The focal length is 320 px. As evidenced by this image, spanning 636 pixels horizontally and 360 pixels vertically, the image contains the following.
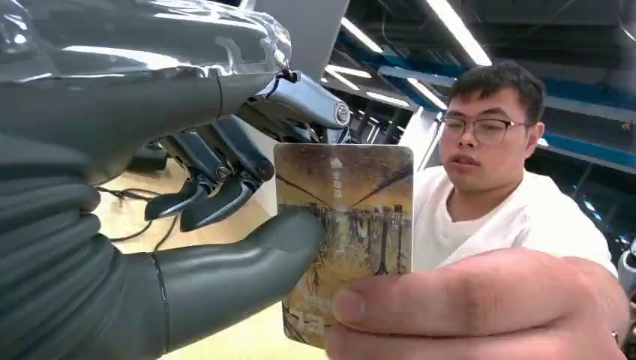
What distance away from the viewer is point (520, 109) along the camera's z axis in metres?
0.508

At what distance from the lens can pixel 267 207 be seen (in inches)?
33.65

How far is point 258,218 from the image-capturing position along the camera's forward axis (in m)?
0.778

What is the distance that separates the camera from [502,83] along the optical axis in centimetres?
50.4

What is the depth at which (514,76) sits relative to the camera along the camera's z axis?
50.4 centimetres
